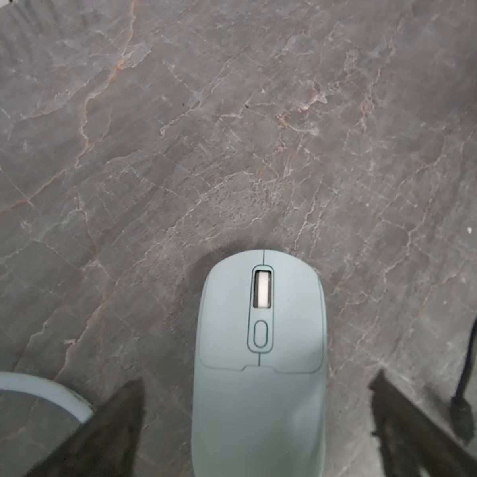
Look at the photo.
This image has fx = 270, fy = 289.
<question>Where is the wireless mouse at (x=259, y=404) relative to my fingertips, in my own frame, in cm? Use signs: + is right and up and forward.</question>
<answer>[0.1, -1.2, 0.3]</answer>
